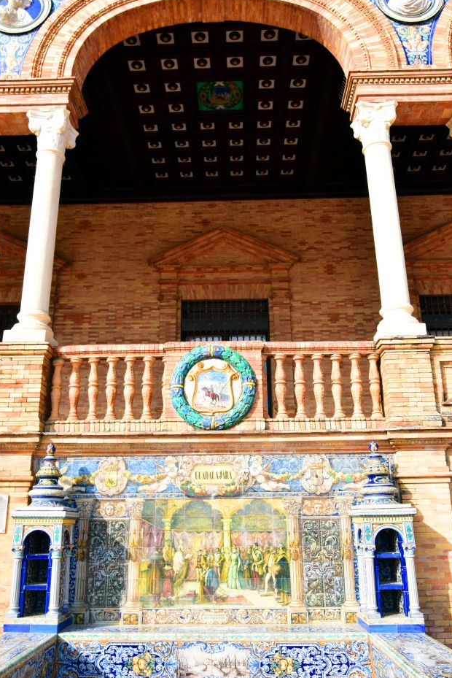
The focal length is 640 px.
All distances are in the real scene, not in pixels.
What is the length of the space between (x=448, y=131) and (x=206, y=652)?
9.44 meters

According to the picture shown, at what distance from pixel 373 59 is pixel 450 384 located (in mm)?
4577

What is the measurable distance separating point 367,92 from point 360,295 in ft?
14.8

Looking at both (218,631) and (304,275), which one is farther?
(304,275)

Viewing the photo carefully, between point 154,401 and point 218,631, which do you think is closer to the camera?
point 218,631

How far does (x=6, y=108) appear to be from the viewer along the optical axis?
872cm

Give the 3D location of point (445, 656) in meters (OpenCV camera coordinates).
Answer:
(1.74, 2.52, 5.16)

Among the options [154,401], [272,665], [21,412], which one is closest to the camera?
[272,665]

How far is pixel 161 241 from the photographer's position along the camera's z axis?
12.8 meters

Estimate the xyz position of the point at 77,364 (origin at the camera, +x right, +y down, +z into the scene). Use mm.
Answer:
(-1796, 309, 7762)

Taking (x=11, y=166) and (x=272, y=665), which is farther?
(x=11, y=166)

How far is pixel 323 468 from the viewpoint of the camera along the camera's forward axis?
719 centimetres

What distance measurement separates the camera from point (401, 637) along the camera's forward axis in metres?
5.95

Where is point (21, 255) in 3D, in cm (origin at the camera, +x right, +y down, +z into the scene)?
(-403, -165, 1260)

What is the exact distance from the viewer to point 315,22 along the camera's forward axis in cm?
917

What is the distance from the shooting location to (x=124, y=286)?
12.5 m

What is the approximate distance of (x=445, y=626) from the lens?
6.66m

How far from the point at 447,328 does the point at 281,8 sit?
6515 mm

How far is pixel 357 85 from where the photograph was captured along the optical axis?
8.70 m

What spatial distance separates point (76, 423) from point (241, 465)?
1.96 m

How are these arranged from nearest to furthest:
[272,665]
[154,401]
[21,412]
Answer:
1. [272,665]
2. [21,412]
3. [154,401]

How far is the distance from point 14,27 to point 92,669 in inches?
327

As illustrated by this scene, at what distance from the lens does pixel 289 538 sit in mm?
6930
